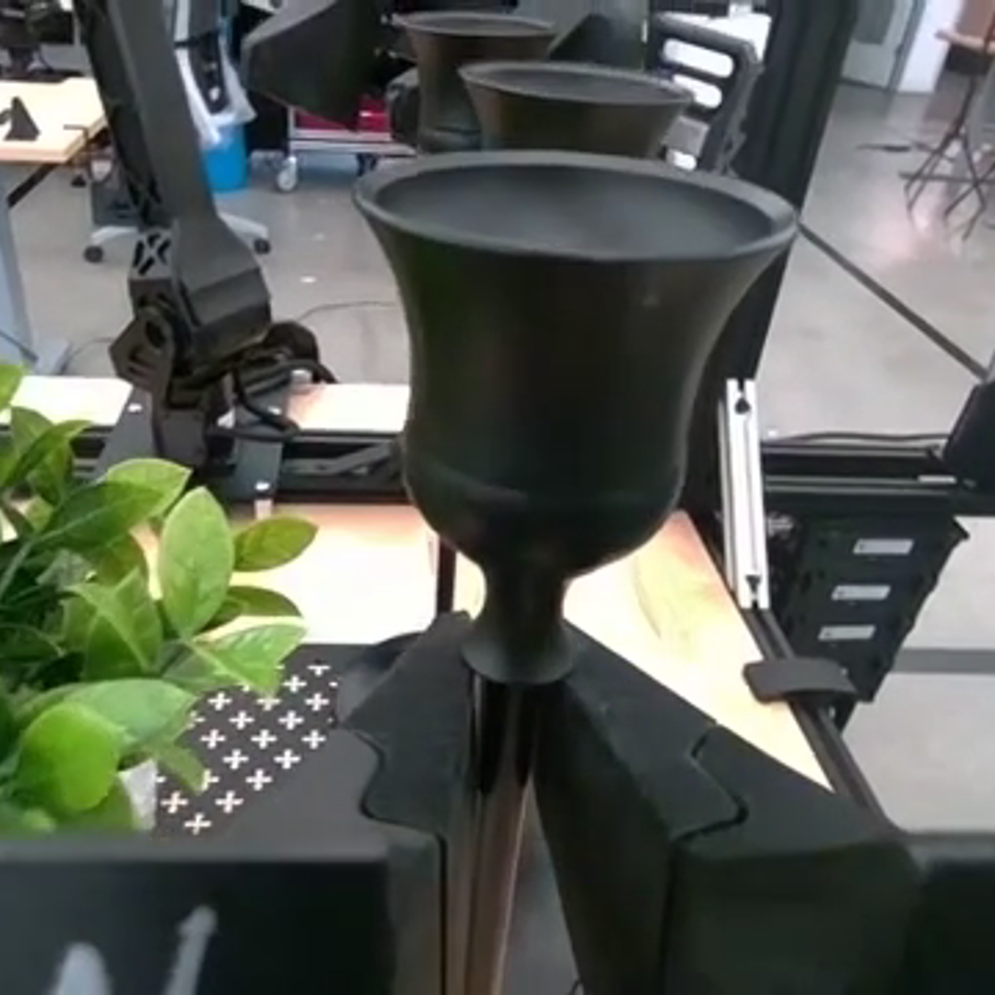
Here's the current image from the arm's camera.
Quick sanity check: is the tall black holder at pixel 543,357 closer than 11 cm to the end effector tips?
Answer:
yes
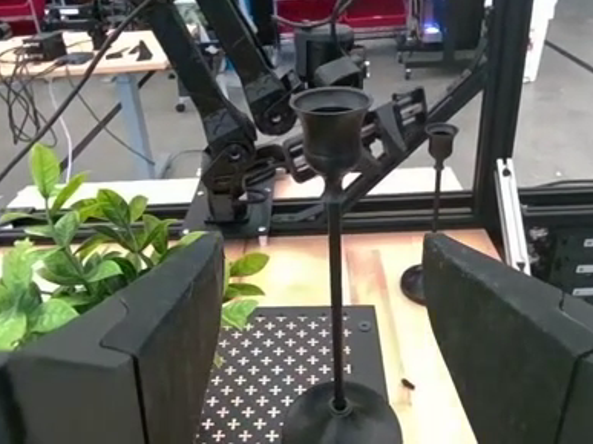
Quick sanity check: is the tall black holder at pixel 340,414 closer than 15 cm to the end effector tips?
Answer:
no
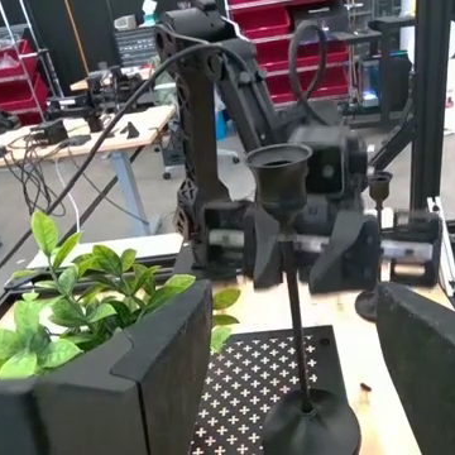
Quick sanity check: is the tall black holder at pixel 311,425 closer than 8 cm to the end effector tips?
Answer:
no
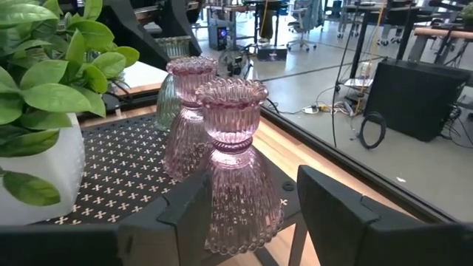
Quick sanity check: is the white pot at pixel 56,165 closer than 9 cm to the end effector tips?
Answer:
no
